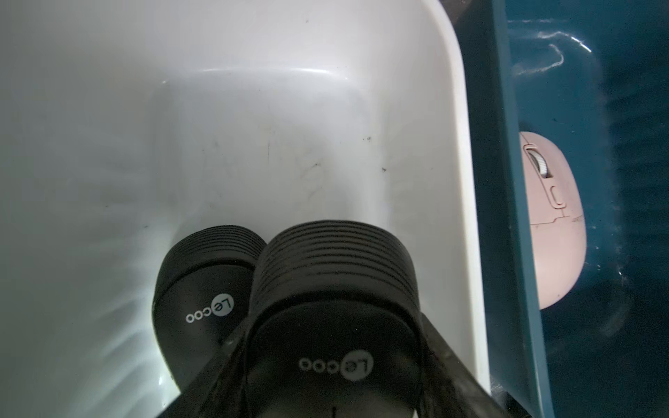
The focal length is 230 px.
- Looking at this photo, is the black Lecoo mouse at (336, 325) or the spot at (389, 213) farther from where the picture was taken?
- the spot at (389, 213)
- Looking at this photo, is the spot at (94, 345) or the spot at (407, 316) farther from where the picture was taken?
- the spot at (94, 345)
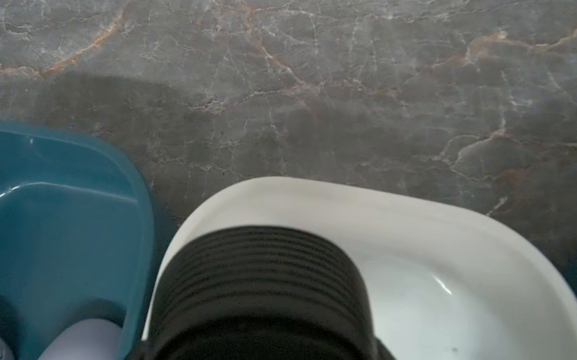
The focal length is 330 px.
- Looking at this photo, is the black mouse at (256, 281) or the spot at (283, 135) farther from where the picture was taken?
- the spot at (283, 135)
- Looking at this photo, is the spot at (322, 321) or the spot at (56, 45) farther from where the picture was taken?
- the spot at (56, 45)
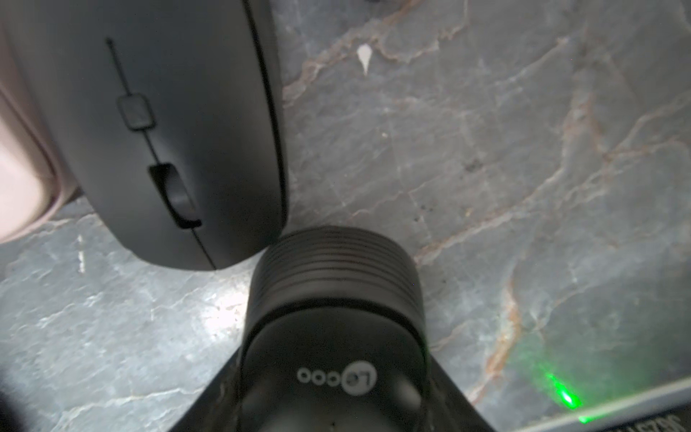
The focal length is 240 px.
- Looking at this photo, is the spot at (259, 241) or the spot at (62, 391) farther from where the picture was taken?
- the spot at (62, 391)
